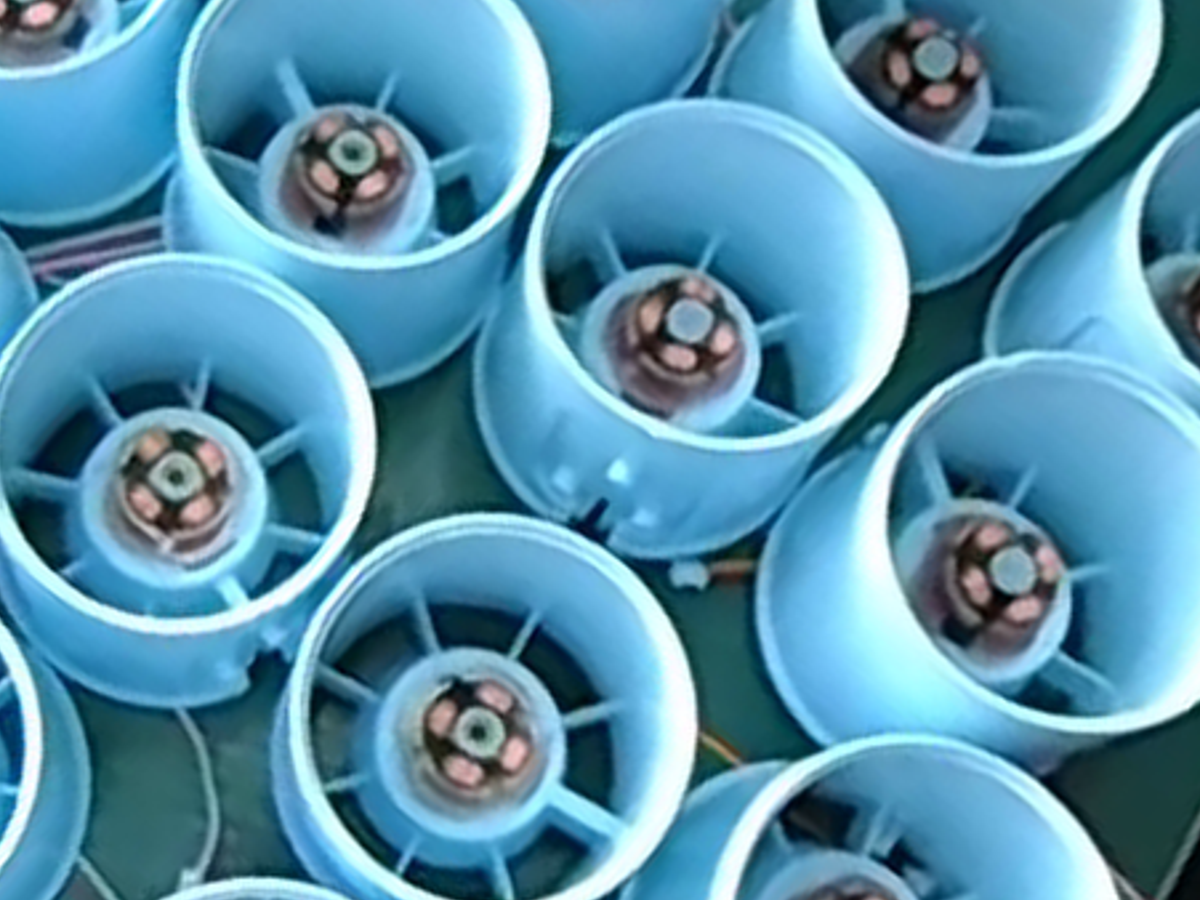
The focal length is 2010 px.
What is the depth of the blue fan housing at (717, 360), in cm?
29.6
